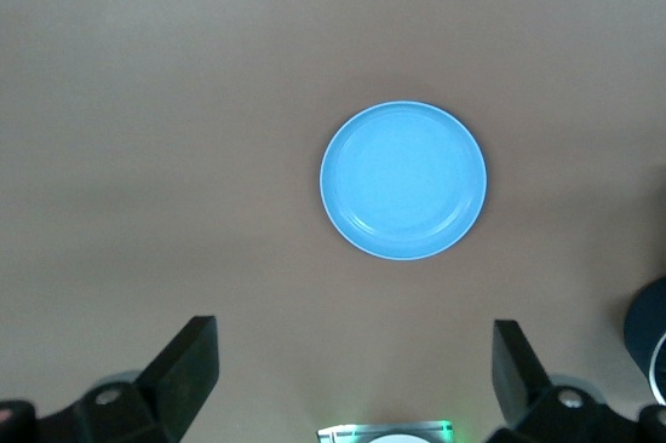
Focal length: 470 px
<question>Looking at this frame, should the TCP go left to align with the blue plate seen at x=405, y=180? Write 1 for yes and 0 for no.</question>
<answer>0</answer>
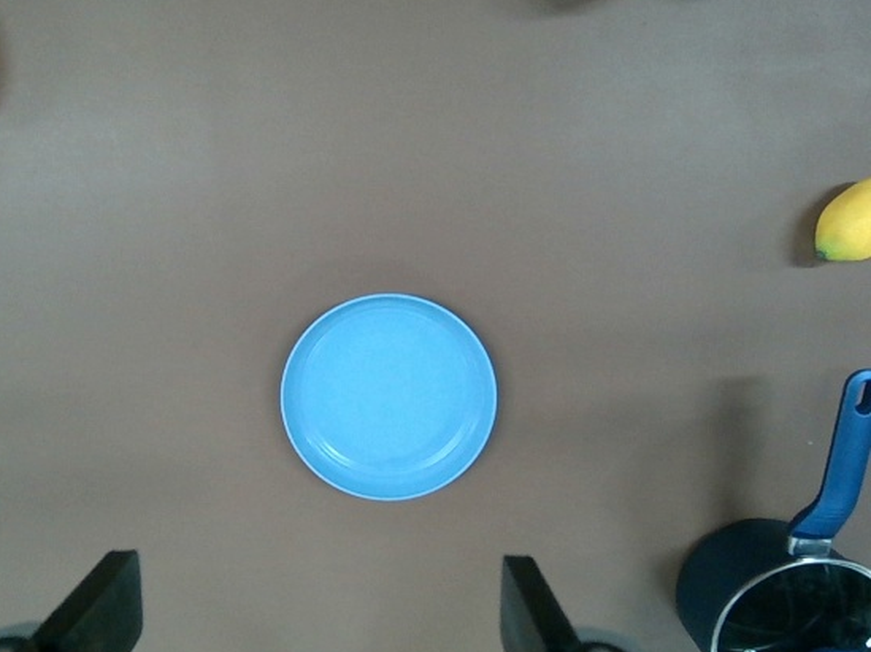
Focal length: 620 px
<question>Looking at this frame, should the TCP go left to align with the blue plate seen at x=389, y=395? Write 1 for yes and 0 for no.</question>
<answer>0</answer>
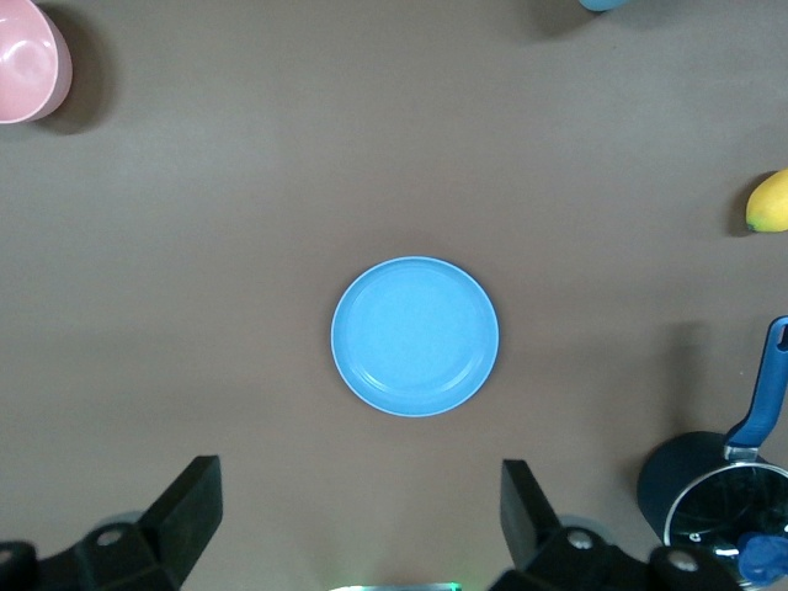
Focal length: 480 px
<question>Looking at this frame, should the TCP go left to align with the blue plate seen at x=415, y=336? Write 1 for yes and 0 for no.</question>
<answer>0</answer>
